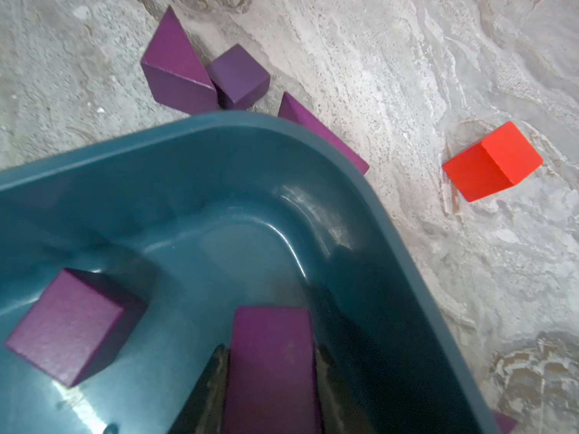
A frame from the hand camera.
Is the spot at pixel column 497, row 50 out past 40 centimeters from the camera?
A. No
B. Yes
A
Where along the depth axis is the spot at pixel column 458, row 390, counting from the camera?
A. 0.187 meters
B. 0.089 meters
B
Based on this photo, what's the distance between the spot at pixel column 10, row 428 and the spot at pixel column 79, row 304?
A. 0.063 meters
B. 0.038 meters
A
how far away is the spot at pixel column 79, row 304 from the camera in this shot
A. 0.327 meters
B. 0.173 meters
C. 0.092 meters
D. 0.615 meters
C
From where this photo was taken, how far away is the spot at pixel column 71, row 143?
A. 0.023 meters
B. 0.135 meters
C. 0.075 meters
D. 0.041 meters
B
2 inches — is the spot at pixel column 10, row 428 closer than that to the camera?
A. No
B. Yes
A
